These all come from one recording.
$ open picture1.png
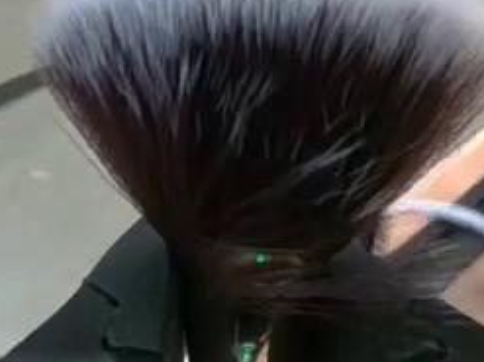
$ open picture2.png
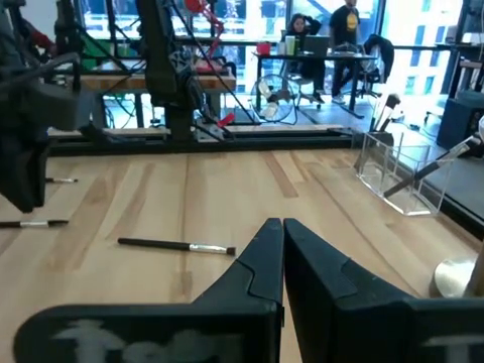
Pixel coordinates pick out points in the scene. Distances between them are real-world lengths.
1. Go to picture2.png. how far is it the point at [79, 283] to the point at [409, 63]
Roughly 4993 mm.
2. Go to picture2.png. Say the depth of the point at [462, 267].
The depth is 308 mm.
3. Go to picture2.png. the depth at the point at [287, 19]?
3837 mm.
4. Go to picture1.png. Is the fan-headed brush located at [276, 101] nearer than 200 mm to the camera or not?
Yes.
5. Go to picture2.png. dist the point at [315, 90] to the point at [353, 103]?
Somewhere around 707 mm.
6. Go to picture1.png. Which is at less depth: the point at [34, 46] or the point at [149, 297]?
The point at [149, 297] is nearer.
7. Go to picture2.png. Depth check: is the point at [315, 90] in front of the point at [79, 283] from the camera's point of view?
No.
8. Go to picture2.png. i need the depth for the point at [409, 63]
About 4335 mm from the camera.
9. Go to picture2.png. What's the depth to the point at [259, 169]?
Estimated at 568 mm.
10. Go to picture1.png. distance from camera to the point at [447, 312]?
I'd estimate 74 mm.
